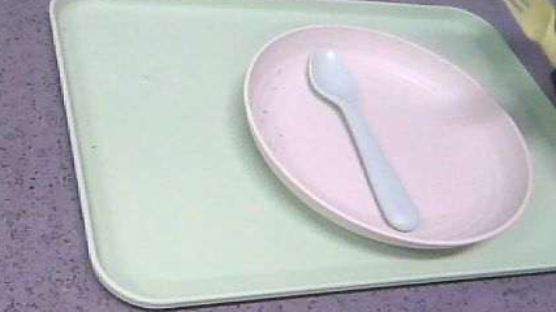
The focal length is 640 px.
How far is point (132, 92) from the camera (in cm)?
42.1
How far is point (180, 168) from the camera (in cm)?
39.0
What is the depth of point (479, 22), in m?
0.56
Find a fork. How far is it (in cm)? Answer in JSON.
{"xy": [533, 11], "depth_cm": 49.1}
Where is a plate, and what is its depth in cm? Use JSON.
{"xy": [455, 147], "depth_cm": 45.5}
